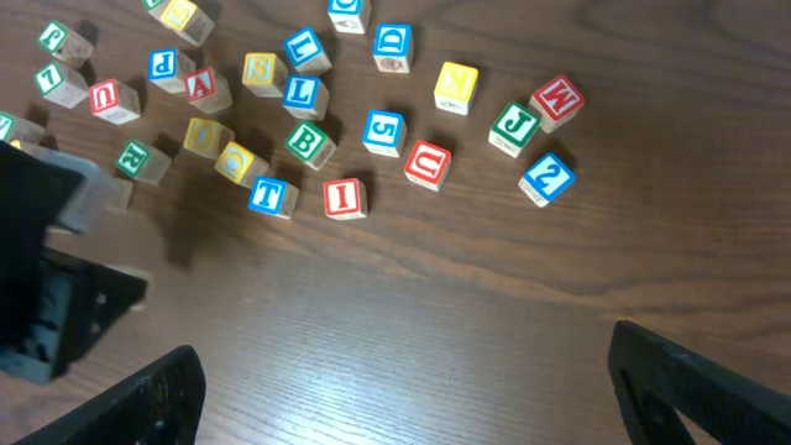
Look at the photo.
The lateral offset of the yellow block at column 457, row 80 from the gripper fingertips is 0.053 m right.
Viewed through the wrist-mounted camera, the yellow block at column 457, row 80 is displaced vertically from the gripper's boresight by 0.038 m up.
In this image, the red-faced cube at column 427, row 168 sits on the gripper's right.
